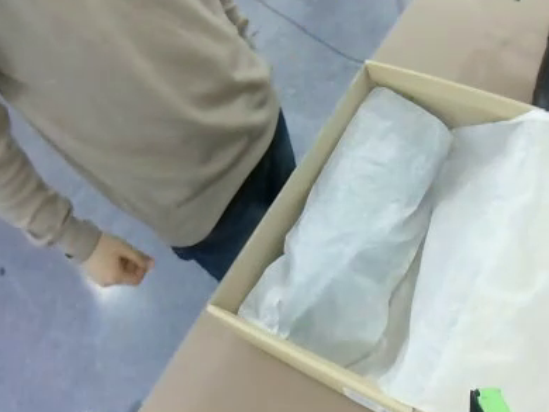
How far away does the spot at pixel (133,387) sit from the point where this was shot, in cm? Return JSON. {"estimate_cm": 163.2}
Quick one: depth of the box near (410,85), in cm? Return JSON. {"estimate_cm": 55.9}
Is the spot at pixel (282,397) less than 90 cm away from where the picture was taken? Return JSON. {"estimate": true}
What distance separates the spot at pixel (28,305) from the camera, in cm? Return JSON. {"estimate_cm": 197.0}
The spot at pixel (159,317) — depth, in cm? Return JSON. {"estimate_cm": 172.8}
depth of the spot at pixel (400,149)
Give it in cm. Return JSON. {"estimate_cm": 49.9}
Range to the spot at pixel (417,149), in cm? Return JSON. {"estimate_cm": 50.6}
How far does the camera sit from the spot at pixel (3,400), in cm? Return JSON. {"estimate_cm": 177.5}
